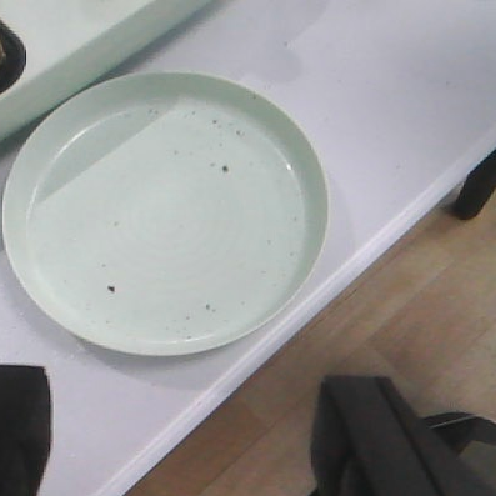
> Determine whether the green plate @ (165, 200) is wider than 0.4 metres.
no
